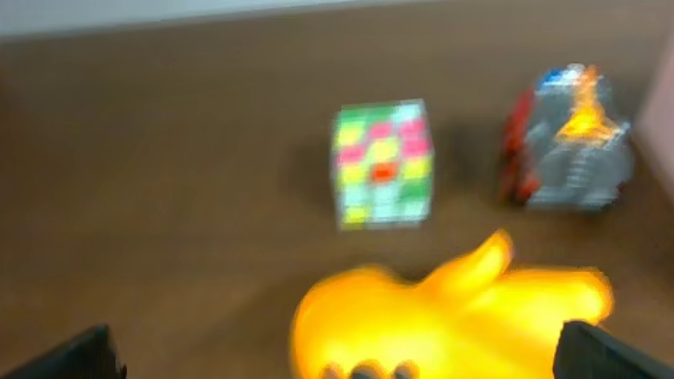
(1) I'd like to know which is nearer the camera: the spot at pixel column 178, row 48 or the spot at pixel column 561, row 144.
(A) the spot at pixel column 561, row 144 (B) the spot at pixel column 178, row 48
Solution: (A) the spot at pixel column 561, row 144
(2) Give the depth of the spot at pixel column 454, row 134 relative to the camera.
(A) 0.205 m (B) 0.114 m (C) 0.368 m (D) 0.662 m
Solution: (C) 0.368 m
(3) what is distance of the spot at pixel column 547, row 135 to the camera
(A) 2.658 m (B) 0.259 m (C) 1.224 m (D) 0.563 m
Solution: (B) 0.259 m
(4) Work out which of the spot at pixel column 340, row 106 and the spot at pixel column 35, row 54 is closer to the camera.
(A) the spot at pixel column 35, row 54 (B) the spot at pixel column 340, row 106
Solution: (B) the spot at pixel column 340, row 106
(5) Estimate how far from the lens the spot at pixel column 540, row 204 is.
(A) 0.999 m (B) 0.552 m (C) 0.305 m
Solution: (C) 0.305 m
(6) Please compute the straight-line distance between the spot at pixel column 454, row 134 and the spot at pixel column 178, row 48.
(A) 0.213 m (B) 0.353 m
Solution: (B) 0.353 m
